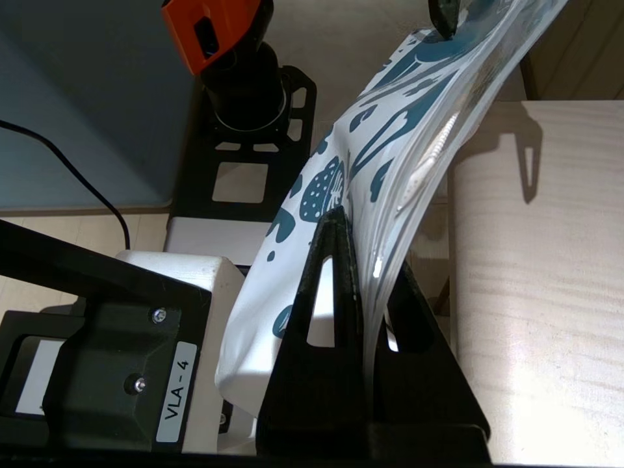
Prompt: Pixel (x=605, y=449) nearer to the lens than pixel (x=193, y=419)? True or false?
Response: False.

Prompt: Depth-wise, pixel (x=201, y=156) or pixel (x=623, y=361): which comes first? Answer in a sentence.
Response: Pixel (x=623, y=361) is closest.

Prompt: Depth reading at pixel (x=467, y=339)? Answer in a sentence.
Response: I'd say 31.8cm.

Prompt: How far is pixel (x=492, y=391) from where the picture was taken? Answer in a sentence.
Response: The camera is 29.0cm from pixel (x=492, y=391).

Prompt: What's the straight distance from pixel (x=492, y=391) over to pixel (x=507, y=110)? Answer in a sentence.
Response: That's roughly 24.3cm.

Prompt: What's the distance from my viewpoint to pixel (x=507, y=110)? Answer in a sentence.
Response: Pixel (x=507, y=110) sits about 37.4cm away.

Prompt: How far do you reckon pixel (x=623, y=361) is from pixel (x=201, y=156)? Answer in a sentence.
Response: They're about 45.9cm apart.

